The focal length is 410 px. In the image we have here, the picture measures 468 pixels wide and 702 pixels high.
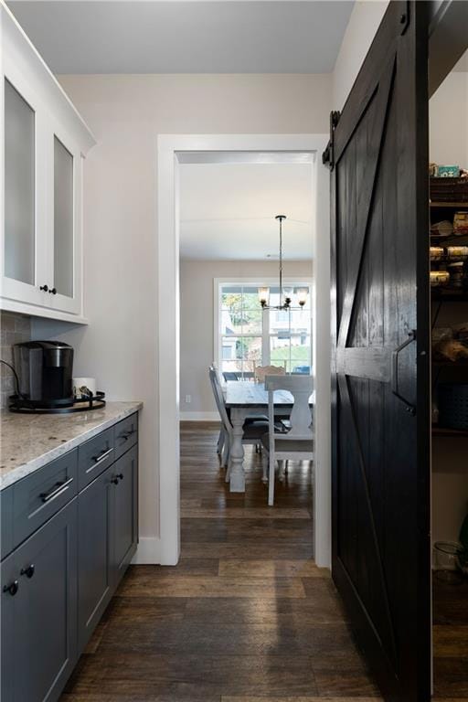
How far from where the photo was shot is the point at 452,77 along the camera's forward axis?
2154mm

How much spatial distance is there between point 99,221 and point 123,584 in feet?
6.40

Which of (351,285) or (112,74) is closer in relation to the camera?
(351,285)

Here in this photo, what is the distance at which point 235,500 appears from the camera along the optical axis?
3.26 m

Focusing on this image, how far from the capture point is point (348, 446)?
1772 mm

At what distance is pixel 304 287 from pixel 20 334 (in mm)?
5615

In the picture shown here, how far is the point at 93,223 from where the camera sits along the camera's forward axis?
2.31m

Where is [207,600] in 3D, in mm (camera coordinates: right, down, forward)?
(-125, 1194, 1953)

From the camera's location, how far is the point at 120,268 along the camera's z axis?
2.31 meters

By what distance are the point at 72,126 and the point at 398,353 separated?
6.30 ft

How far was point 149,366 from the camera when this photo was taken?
2.31 m

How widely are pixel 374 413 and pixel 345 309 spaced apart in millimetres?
558

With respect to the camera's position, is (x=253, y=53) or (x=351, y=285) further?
(x=253, y=53)

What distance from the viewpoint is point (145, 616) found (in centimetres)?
182

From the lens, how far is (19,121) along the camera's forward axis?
1615 mm

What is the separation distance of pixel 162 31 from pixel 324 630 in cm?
286

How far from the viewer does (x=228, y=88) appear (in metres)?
2.30

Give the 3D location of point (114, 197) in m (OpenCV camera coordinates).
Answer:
(-0.67, -0.87, 2.30)

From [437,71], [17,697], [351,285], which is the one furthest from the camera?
[351,285]

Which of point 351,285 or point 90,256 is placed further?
point 90,256

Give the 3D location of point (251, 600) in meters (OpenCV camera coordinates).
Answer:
(0.09, 1.19, 1.95)

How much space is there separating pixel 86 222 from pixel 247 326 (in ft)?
16.2

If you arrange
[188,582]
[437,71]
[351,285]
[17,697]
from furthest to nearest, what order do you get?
[188,582] → [351,285] → [437,71] → [17,697]
